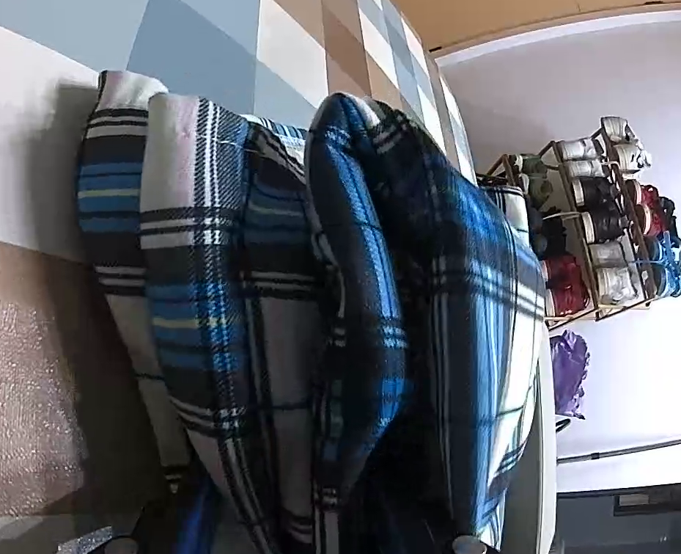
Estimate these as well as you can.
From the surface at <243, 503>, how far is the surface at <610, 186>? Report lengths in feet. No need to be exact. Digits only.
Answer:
6
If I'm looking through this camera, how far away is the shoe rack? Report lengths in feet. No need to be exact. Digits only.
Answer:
5
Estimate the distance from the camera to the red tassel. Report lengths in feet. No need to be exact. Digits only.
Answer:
can't see any red tassel
